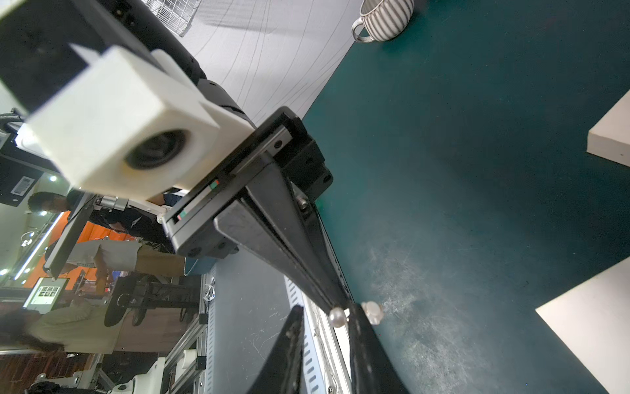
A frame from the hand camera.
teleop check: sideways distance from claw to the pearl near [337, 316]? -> Around 0.8 centimeters to the right.
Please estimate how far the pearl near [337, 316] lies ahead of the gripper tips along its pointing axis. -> 0.5 centimeters along the approach axis.
